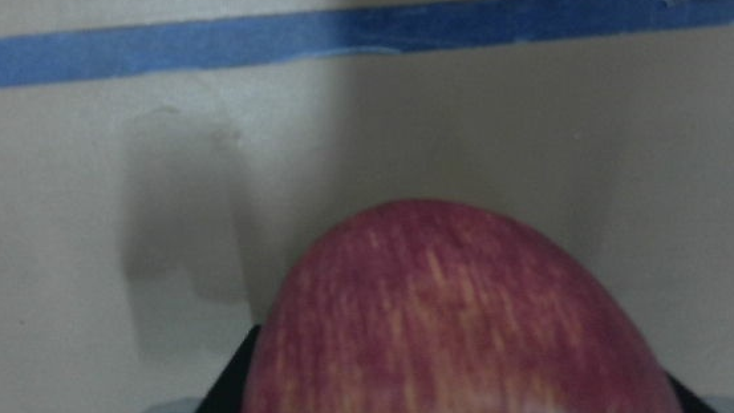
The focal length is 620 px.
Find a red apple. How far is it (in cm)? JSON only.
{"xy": [433, 318], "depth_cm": 11.7}
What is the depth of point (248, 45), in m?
0.125
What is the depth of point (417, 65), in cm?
13.0
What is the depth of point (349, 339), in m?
0.116
